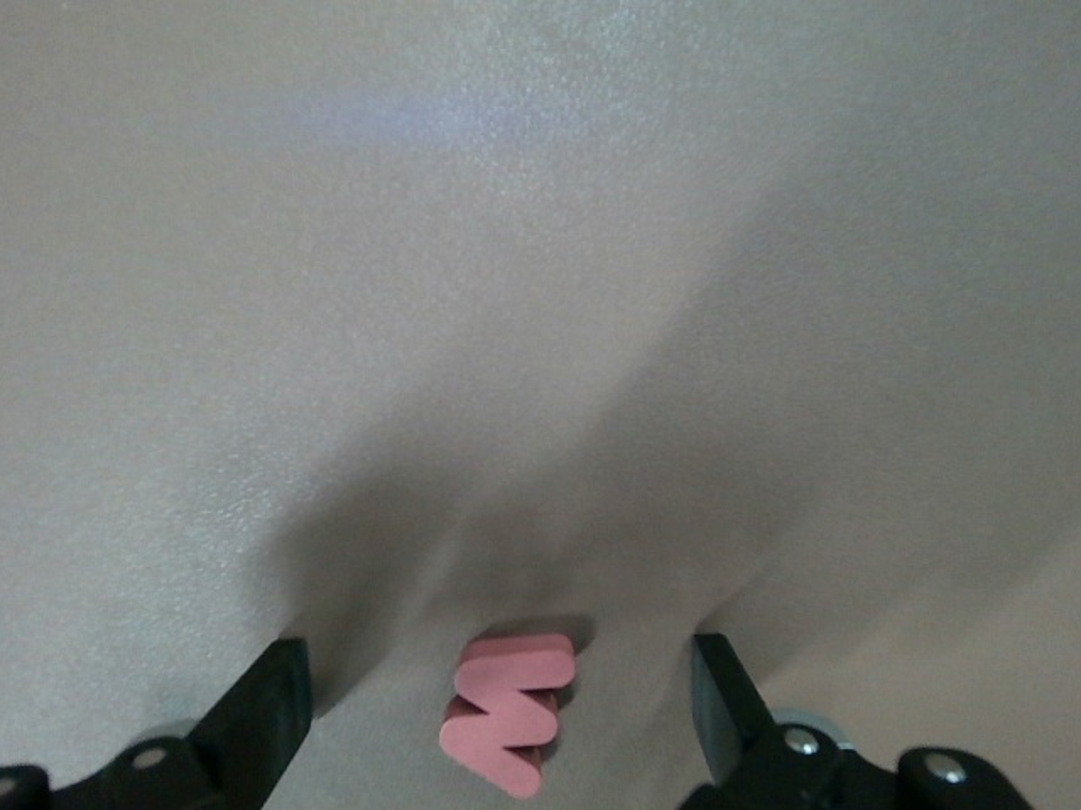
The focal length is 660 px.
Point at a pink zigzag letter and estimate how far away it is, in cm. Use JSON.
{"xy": [494, 718], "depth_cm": 14.1}
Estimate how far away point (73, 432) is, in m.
0.136
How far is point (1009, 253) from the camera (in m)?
0.131
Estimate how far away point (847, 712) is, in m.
0.148
